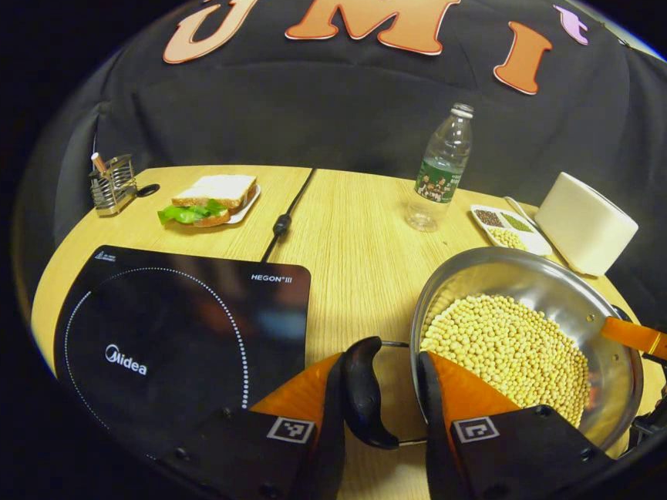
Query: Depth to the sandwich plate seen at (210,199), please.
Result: Around 0.317 m.
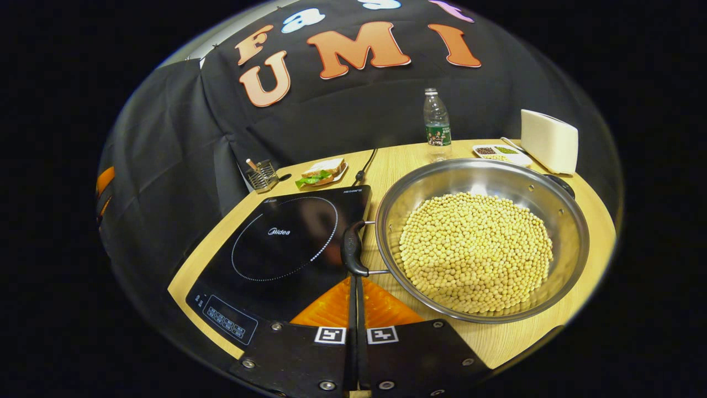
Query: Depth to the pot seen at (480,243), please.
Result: Around 0.177 m.
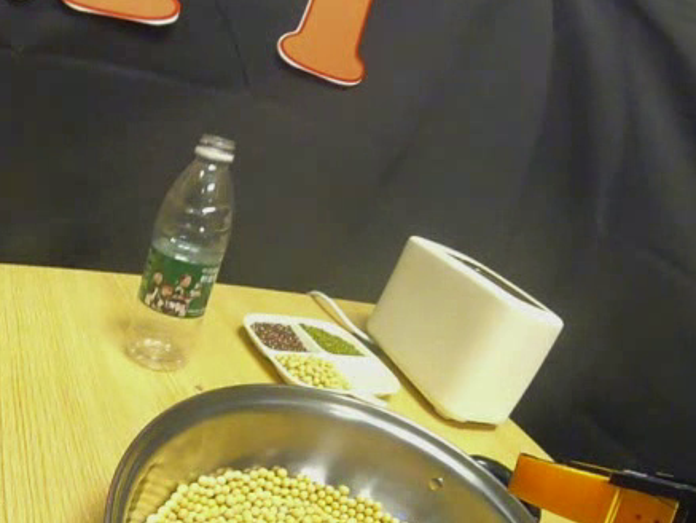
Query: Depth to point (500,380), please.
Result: Around 0.567 m.
